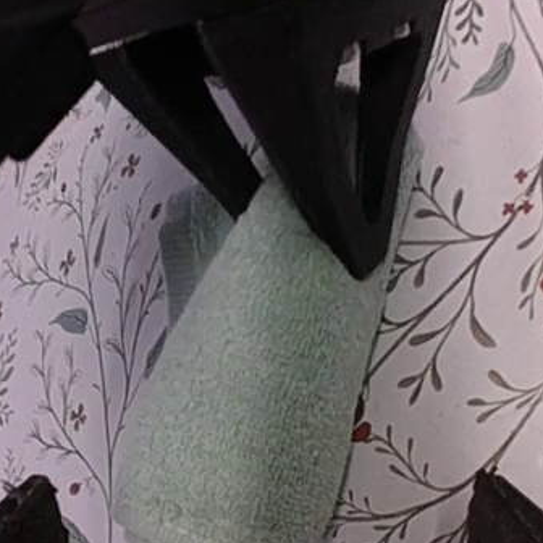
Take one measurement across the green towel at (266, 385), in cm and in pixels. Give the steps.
True size ~ 4.9 cm
Edges: (158, 362), (354, 405)
Size in pixels = sqrt((354 - 158)**2 + (405 - 362)**2) = 201 px
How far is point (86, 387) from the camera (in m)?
0.235
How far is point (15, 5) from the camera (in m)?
0.063
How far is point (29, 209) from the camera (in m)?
0.337
